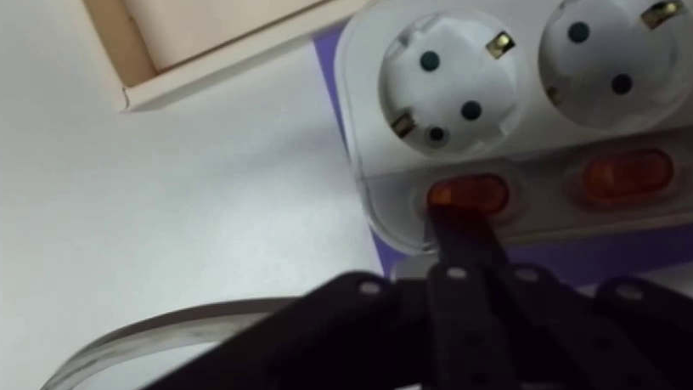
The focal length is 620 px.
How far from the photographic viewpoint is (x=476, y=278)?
5.04 inches

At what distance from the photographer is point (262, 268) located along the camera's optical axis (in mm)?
226

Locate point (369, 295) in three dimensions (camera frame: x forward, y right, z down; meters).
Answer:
(0.118, 0.004, 0.019)

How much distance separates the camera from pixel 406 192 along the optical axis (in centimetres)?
17.3

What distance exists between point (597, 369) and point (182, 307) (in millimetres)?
172

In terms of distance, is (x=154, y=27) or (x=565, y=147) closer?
(x=565, y=147)

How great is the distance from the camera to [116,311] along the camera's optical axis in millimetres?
237

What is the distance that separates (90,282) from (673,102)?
204 mm

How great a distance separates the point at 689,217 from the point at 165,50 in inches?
6.66

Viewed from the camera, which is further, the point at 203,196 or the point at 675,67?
the point at 203,196

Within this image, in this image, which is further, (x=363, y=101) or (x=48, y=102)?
(x=48, y=102)

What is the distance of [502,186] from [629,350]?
7.6 cm

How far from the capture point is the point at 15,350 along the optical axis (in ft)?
0.810

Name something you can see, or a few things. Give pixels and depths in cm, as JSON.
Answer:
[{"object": "end switch", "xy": [478, 189], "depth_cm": 17.0}]

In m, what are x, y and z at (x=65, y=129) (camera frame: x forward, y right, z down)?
(0.227, -0.103, -0.024)

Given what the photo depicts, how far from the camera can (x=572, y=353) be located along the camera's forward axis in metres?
0.096

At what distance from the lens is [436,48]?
0.179 meters

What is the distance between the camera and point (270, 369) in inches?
3.83
